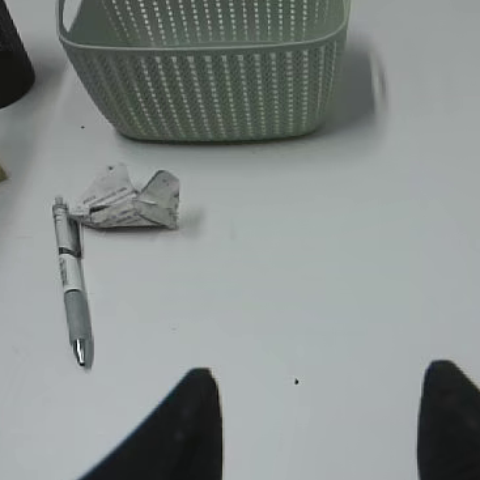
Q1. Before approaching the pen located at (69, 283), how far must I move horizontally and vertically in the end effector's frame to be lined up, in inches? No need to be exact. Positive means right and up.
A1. -6, -4

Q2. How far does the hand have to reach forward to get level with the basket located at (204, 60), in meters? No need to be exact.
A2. 0.36

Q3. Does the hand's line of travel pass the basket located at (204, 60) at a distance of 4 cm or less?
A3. No.

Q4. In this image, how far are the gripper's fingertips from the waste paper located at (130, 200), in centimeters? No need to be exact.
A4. 36

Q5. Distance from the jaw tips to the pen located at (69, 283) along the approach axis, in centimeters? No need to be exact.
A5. 28

